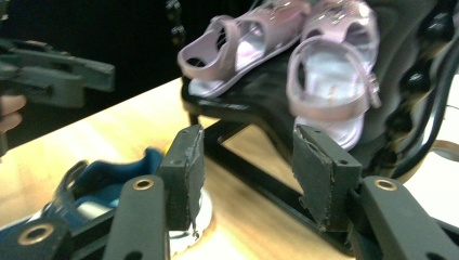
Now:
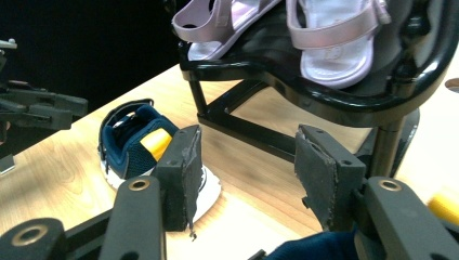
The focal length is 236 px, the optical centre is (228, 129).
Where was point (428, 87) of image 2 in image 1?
[407, 171]
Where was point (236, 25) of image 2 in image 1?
[240, 66]
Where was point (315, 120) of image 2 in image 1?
hidden
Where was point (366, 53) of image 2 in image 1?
[356, 127]
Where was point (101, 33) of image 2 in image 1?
[106, 29]
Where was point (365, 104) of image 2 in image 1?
hidden
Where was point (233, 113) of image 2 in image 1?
[226, 142]
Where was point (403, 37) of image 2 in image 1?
[388, 129]
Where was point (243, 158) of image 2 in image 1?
[229, 193]
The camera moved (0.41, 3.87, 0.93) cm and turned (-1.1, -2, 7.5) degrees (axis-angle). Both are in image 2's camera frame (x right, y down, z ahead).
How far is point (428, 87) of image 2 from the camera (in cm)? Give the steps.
Match in image 1: (407, 171)
Lens distortion: small
With the camera's turn undone = (407, 171) rotated by (1.1, 2, -7.5) degrees = (424, 143)
Parallax in y = 143 - 87 = 56 px
Pixels from centre = 143 - 129 = 14 px
Depth = (focal length × move down - pixels from centre × move ahead) / parallax = (236 × 3.87 - 14 × 0.93) / 56 = (913.32 - 13.02) / 56 = 900.3 / 56 = 16.1 cm
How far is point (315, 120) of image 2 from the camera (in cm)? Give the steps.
Match in image 1: hidden, so can't triangulate
Estimated depth ≈ 32.1 cm
